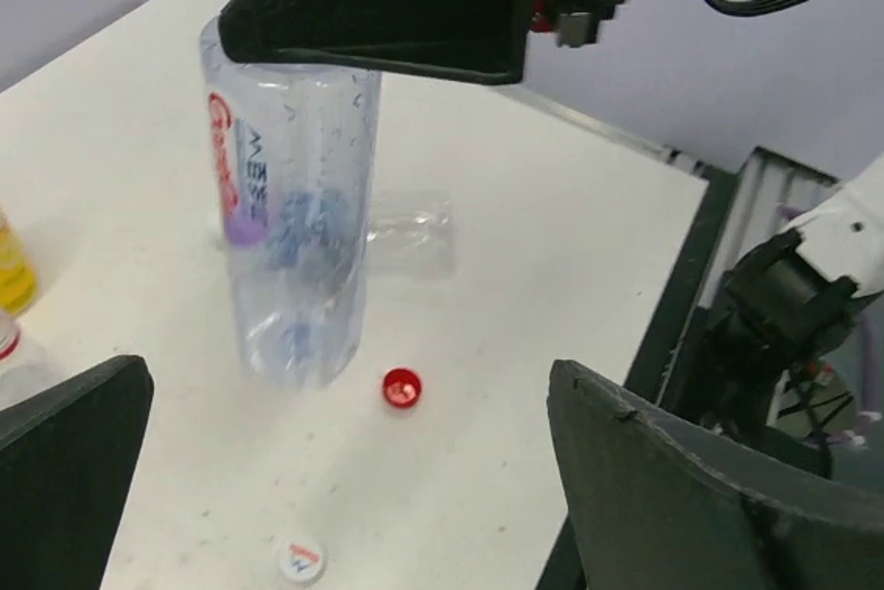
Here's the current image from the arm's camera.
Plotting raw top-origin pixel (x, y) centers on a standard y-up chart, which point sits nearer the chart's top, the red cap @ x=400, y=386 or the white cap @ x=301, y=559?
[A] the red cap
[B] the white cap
B

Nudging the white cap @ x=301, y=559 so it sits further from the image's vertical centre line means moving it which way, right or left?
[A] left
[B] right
A

